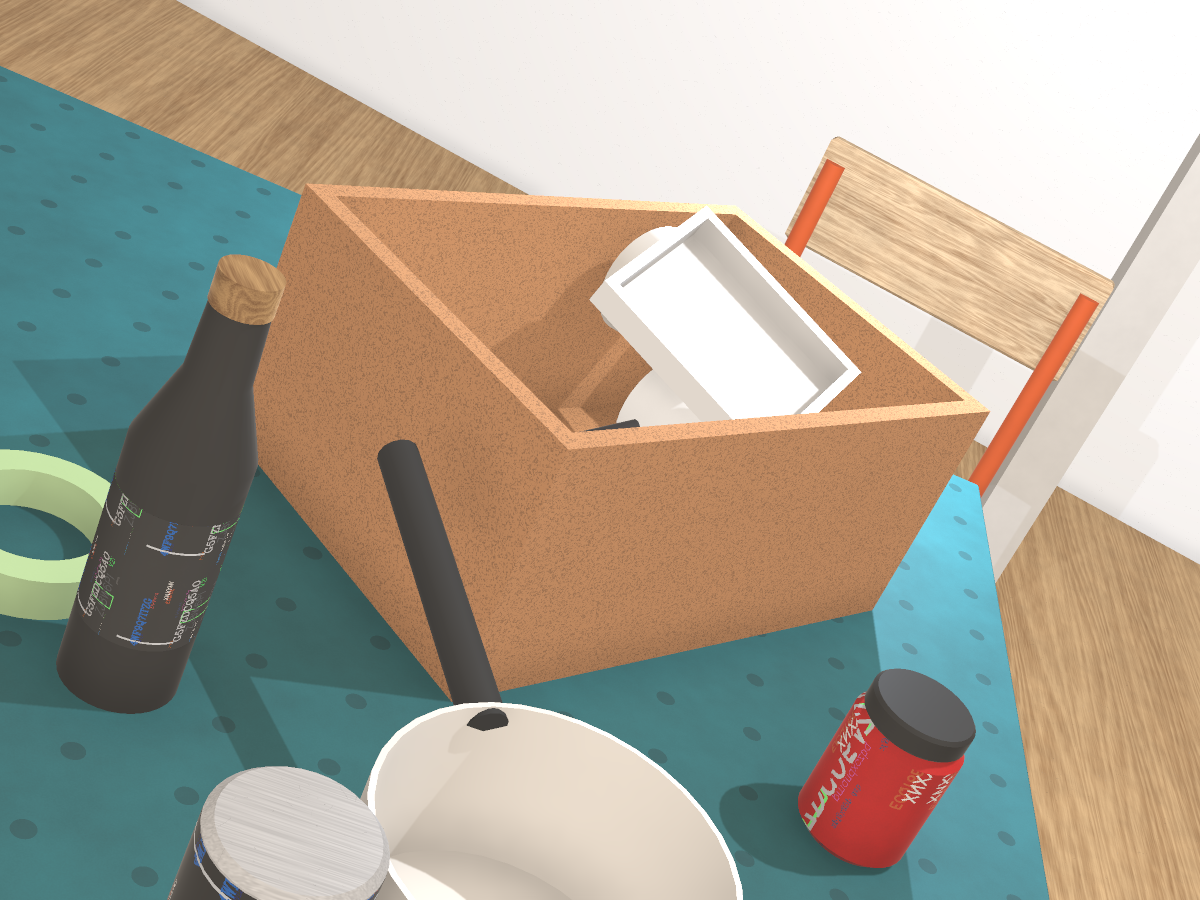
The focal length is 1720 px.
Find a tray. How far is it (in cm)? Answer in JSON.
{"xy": [722, 327], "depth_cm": 111.5}
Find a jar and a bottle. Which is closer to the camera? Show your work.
Jar: pixel (886, 768), depth ≈ 91.4 cm
Bottle: pixel (173, 506), depth ≈ 76.6 cm
Depths: 76.6 < 91.4
Closer: bottle
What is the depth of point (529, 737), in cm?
80.1
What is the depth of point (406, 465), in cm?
87.6
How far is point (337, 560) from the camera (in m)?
0.997
